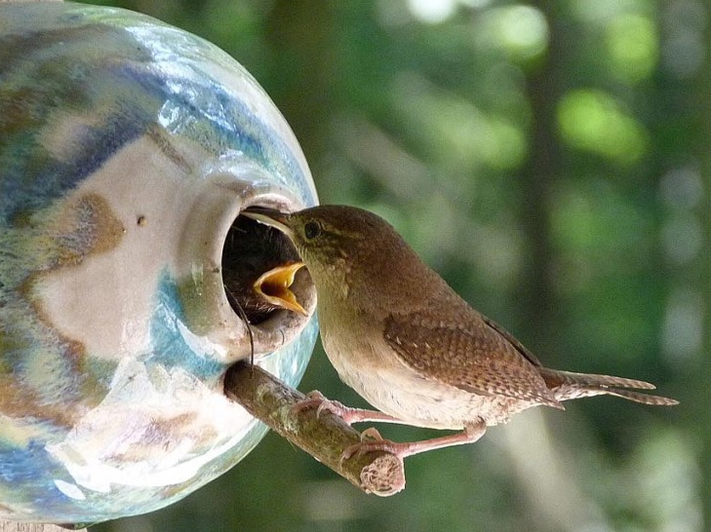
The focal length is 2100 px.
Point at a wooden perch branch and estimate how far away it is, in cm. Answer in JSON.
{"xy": [313, 431], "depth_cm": 55.3}
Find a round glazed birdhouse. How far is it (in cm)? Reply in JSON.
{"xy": [41, 261], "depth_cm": 55.4}
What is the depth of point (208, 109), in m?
0.583
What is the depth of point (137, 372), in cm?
56.2
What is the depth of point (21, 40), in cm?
57.4
